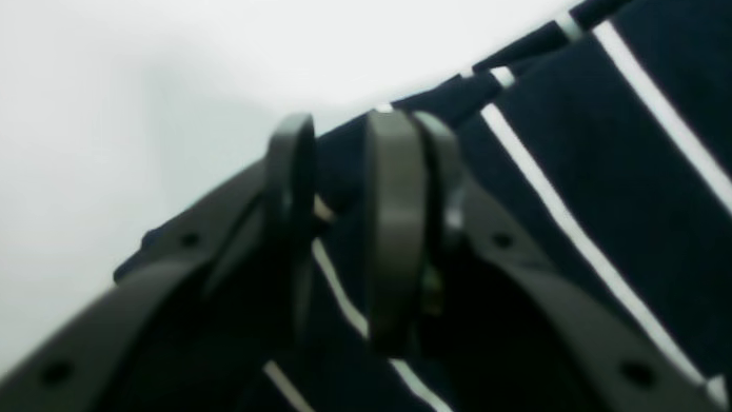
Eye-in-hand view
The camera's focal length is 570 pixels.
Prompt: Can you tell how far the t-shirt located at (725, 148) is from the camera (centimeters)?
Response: 12

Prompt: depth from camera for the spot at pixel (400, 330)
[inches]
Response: 4

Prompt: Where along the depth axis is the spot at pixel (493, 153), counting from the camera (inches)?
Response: 5

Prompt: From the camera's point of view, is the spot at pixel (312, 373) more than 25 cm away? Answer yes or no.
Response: no

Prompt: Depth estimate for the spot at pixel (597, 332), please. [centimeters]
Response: 7

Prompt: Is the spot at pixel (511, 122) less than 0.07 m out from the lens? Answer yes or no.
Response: no

